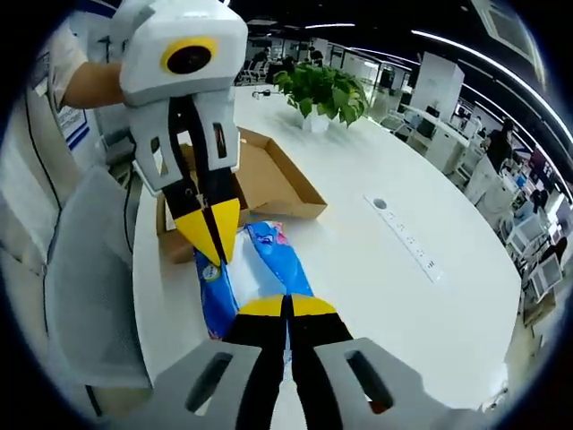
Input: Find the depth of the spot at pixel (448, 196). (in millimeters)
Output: 548 mm
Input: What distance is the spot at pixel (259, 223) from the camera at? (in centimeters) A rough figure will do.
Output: 17 cm
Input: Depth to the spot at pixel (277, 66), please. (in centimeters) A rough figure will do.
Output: 247 cm
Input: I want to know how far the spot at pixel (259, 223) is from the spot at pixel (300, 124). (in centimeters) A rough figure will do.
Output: 69 cm
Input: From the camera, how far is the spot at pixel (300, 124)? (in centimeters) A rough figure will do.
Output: 74 cm
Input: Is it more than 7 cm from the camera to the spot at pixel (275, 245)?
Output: Yes
